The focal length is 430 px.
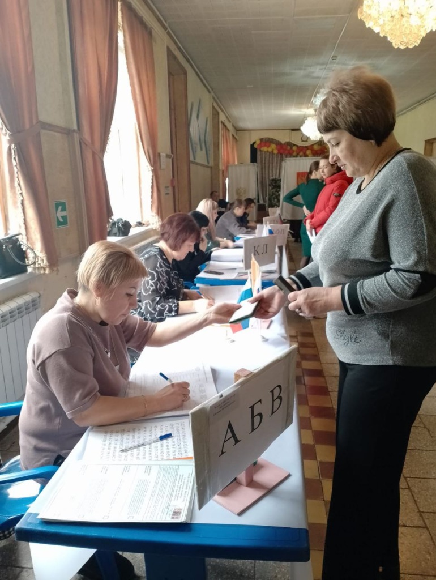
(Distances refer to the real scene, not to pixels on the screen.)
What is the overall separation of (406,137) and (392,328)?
12.1 meters

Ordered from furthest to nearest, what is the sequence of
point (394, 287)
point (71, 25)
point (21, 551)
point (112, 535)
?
point (71, 25) → point (21, 551) → point (394, 287) → point (112, 535)

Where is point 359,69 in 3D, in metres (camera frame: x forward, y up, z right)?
(1.07, 0.55, 0.35)

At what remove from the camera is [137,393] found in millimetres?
1318

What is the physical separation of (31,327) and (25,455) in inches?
53.5

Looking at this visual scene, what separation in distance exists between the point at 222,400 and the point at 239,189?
37.4ft

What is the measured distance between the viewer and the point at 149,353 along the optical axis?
5.38ft

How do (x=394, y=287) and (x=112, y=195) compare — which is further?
(x=112, y=195)

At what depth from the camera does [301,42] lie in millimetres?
5840

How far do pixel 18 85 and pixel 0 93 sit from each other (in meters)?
0.13

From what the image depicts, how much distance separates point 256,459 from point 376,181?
70 cm

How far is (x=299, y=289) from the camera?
59.9 inches

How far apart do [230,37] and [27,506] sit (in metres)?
5.76

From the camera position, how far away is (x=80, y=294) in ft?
4.34

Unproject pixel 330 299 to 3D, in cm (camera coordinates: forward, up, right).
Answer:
(113, -2, 30)

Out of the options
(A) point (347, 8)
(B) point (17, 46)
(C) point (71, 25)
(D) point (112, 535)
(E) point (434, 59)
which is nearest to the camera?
(D) point (112, 535)

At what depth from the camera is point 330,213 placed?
3805 mm

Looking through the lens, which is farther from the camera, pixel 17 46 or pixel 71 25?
pixel 71 25

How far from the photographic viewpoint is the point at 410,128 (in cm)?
1105

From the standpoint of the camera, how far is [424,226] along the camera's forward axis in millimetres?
970

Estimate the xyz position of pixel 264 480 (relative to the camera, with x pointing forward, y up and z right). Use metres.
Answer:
(0.93, -0.41, 0.10)

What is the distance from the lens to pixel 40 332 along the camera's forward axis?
118 centimetres

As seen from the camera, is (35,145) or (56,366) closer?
(56,366)
